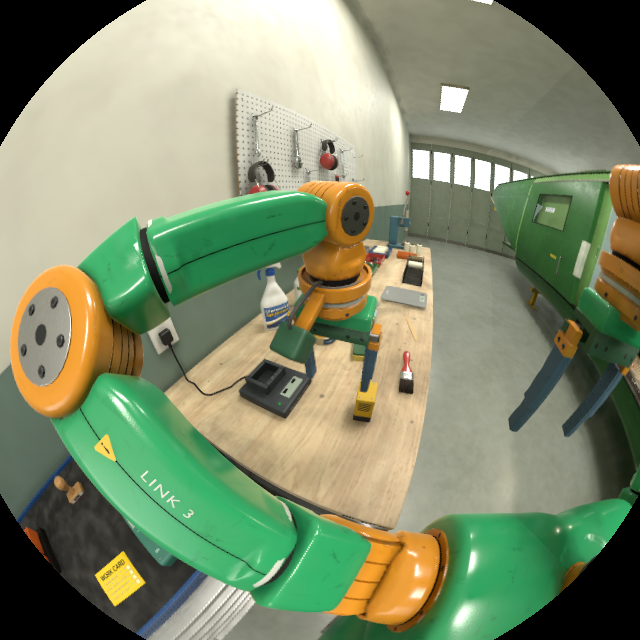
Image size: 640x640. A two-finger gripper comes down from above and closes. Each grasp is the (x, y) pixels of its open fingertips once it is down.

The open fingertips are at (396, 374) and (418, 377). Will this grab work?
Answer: Yes

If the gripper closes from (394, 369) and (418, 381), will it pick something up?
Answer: Yes

